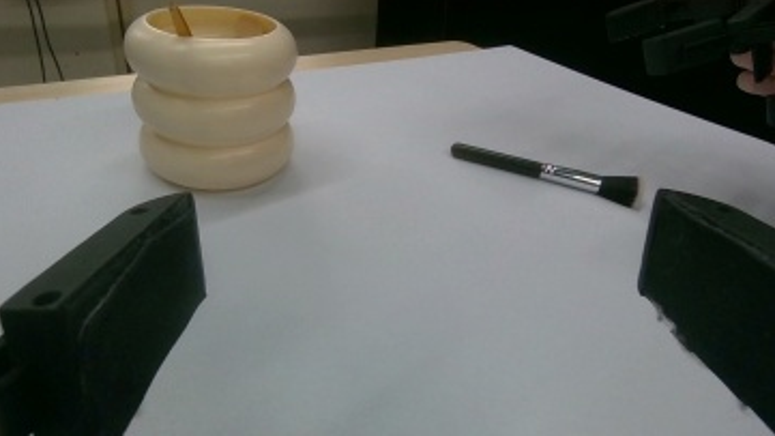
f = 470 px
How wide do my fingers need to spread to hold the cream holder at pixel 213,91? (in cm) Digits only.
9.6
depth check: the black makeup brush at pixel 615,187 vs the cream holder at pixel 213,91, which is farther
black makeup brush
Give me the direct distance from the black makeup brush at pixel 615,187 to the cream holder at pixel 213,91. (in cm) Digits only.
29.5
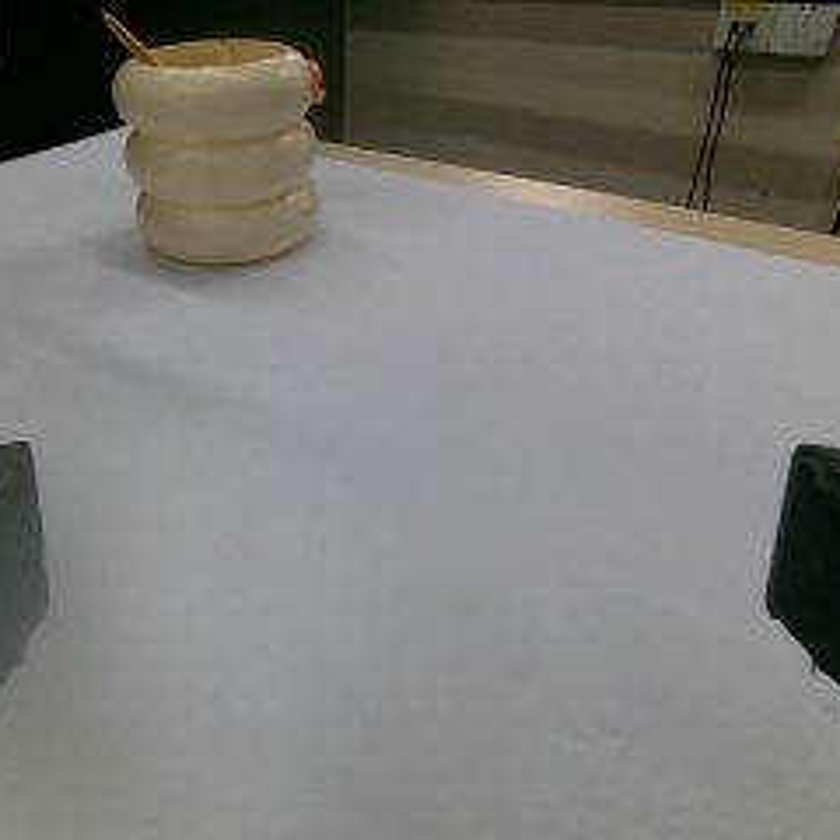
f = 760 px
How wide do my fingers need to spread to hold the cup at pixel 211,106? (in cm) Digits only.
9.7
